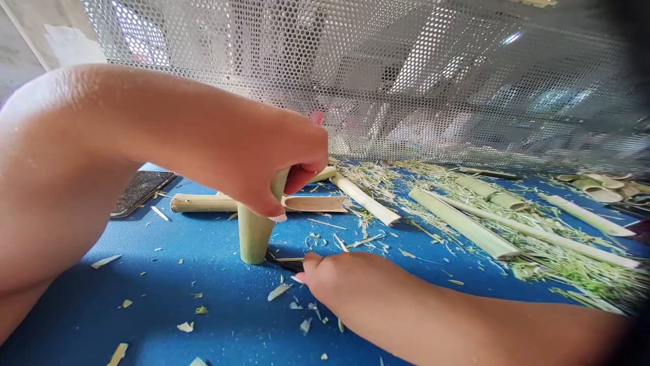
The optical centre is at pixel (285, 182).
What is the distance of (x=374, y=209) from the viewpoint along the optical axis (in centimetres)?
28.9

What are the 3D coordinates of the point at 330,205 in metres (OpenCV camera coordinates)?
(0.082, 0.056, 0.296)

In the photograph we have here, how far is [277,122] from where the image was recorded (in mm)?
68

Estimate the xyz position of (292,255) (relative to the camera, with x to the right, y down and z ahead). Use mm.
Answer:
(8, 122, 203)

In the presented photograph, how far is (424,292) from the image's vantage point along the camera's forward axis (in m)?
0.11

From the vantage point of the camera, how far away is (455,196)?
0.42 metres

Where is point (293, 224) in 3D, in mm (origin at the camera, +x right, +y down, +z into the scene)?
(12, 89, 255)

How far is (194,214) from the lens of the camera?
25.5 centimetres

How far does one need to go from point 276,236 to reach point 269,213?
14.8 cm

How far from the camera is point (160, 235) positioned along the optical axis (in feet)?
0.70

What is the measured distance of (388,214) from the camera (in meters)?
0.27

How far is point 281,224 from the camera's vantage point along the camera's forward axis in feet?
0.83

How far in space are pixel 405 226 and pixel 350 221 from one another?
0.10m

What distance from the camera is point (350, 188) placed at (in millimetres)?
345
